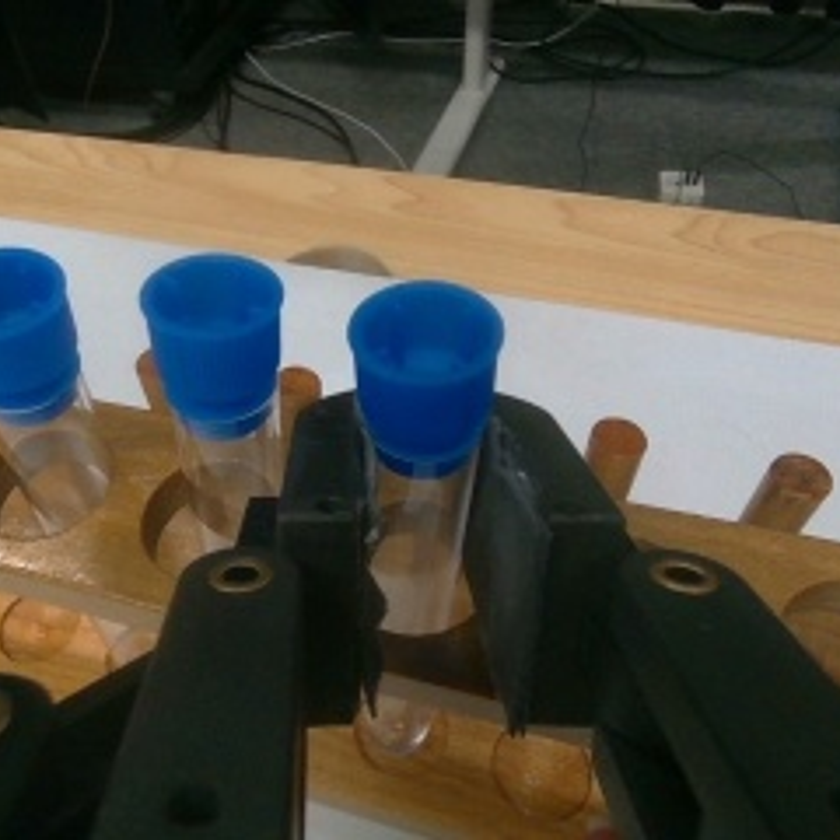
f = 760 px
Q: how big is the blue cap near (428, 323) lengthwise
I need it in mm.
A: 19
